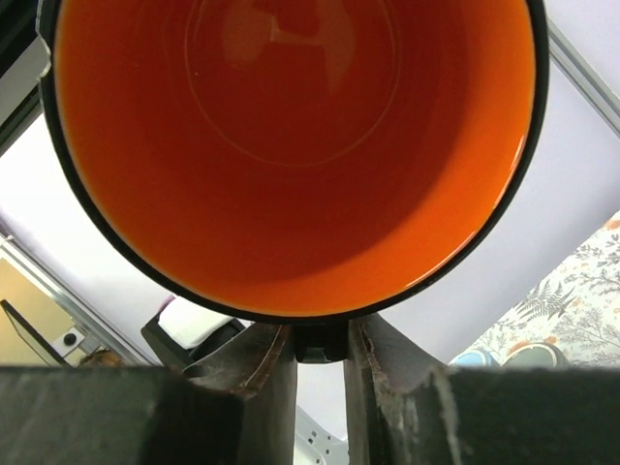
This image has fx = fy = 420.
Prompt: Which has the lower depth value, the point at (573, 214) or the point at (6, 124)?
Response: The point at (573, 214)

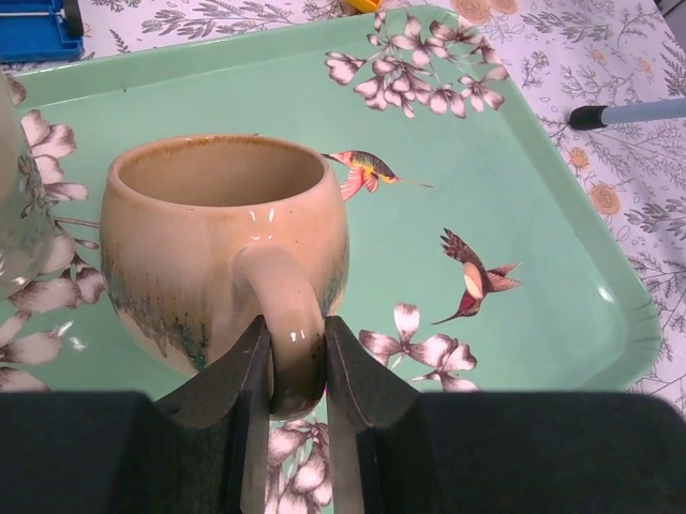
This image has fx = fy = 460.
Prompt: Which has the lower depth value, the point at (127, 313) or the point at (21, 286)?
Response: The point at (127, 313)

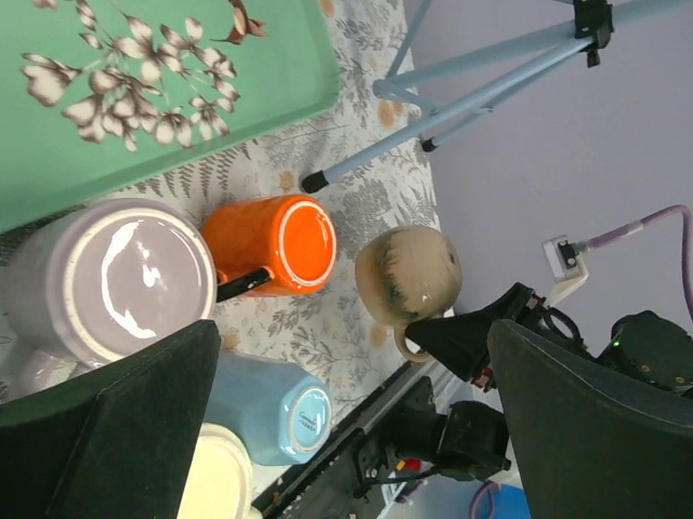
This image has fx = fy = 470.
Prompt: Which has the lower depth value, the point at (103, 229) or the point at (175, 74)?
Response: The point at (103, 229)

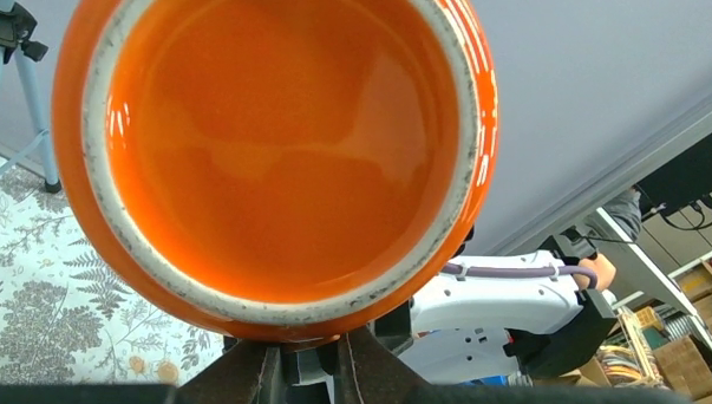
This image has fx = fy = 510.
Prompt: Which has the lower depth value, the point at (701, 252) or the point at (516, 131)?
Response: The point at (516, 131)

